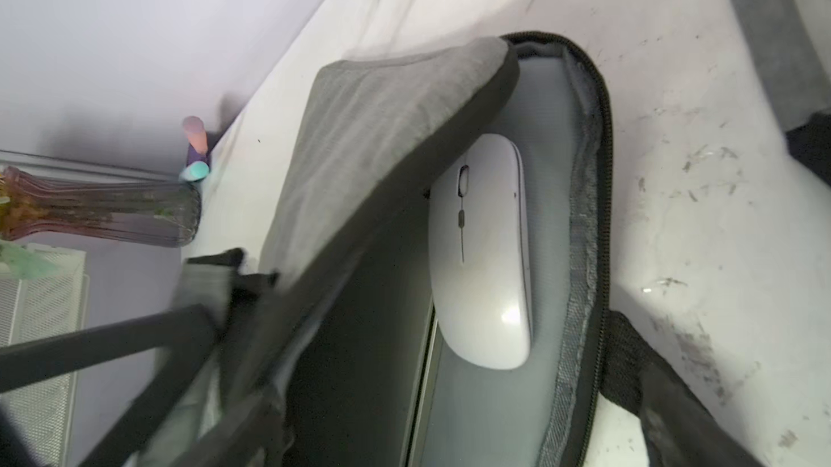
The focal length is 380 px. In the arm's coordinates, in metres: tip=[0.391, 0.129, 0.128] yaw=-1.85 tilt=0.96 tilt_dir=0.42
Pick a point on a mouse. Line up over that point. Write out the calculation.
Mouse: pixel (480, 270)
Going straight down, the gripper lands at: (619, 353)
Offset right in the image ≈ -0.054 m
Offset up in the image ≈ 0.033 m
Image right, in the arm's axes = (cos(yaw), sin(yaw)) = (cos(-1.85), sin(-1.85)) = (-0.276, -0.961)
Image up, in the arm's axes = (-sin(yaw), cos(yaw)) = (0.961, -0.276)
Move = offset right · image right + offset up · image up = -0.054 · (-0.276, -0.961) + 0.033 · (0.961, -0.276) = (0.047, 0.043) m
Goal = tip + move = (0.391, 0.129) + (0.047, 0.043) = (0.438, 0.172) m
Length of the move = √(0.047² + 0.043²) = 0.064 m
Lined up to begin with (within 0.02 m)? 0.064 ≥ 0.02, so no
